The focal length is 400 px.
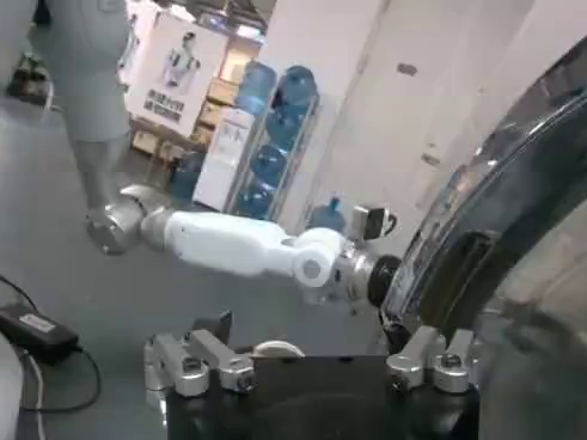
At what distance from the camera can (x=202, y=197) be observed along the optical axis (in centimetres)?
266.3

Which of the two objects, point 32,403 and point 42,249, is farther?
point 42,249

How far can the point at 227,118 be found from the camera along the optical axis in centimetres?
256.0

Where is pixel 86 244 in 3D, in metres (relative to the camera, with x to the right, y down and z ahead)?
(-0.821, 0.097, 1.559)

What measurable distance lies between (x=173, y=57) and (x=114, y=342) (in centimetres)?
232.7

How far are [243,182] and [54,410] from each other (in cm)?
193.8

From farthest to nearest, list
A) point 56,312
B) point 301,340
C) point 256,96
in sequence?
point 256,96
point 301,340
point 56,312

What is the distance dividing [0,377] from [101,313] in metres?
0.638

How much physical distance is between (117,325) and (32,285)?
284 mm

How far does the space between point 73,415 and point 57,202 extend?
1390 millimetres

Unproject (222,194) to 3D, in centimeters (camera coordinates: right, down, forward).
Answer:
(-46.3, -16.8, 260.8)

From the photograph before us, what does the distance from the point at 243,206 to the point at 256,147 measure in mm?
385

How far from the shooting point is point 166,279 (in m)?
1.563

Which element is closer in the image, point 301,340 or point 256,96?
point 301,340

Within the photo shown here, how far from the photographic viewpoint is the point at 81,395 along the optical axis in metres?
0.837

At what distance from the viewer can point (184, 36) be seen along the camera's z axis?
2.783 m

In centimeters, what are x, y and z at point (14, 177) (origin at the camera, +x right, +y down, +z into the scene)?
(-140.5, -21.3, 197.5)

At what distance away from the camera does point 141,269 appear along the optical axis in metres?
1.556

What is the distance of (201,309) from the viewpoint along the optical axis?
1.432 m

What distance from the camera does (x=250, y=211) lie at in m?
2.569

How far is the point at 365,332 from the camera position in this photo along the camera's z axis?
73.29 inches

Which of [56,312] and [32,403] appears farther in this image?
[56,312]

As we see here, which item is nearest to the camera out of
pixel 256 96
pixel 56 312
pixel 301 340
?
pixel 56 312
